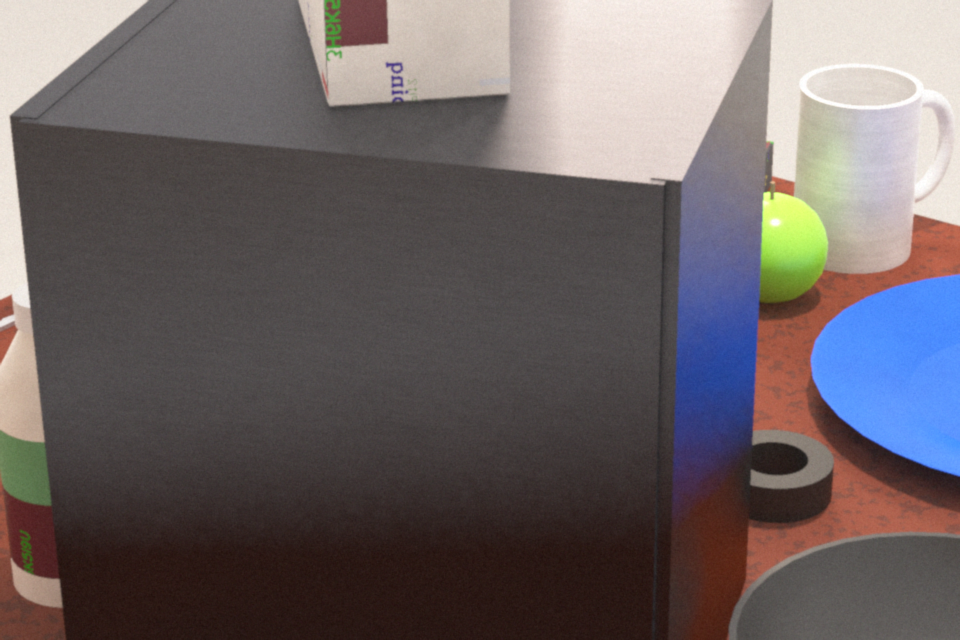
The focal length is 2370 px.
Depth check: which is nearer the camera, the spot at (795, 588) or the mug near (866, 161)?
the spot at (795, 588)

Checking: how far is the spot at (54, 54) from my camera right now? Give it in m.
3.99 metres

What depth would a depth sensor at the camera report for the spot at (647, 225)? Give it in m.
0.79 metres

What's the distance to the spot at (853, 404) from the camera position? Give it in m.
1.19 metres

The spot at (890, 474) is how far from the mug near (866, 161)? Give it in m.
0.24 metres

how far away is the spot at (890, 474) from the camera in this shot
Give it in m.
1.16 metres

